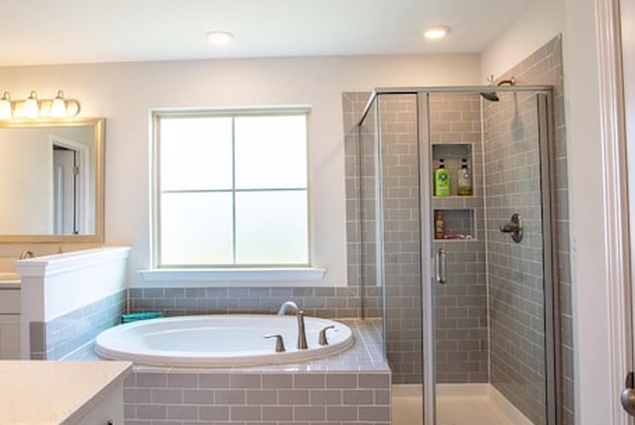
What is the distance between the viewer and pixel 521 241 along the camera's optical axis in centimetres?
276

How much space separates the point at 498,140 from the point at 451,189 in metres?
0.44

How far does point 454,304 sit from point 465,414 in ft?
2.19

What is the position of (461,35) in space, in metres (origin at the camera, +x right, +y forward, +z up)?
(0.97, 2.99, 1.19)

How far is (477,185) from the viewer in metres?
3.08

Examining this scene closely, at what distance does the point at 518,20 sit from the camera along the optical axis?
2.74 m

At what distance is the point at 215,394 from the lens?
2204mm

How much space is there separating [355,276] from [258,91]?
158 cm

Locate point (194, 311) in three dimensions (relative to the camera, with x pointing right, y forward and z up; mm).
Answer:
(-927, 3267, -737)

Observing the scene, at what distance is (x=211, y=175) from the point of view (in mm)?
3436

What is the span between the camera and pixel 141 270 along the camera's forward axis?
3.26 m

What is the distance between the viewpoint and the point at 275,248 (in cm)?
343

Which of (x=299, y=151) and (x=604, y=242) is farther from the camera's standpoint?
(x=299, y=151)

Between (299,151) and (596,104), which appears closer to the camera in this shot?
(596,104)

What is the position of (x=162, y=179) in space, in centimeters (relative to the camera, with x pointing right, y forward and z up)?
(-123, 340, 26)

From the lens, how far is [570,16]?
3.90 ft

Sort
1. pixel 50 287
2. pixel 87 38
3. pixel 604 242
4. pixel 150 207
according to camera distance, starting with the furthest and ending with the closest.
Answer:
pixel 150 207, pixel 87 38, pixel 50 287, pixel 604 242

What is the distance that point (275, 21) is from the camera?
2.66 m

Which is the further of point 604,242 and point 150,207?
point 150,207

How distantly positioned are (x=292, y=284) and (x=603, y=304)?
2406 millimetres

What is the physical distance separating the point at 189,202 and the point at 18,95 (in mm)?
1545

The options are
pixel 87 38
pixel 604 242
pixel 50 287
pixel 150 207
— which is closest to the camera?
pixel 604 242

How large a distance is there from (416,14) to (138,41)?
1817mm
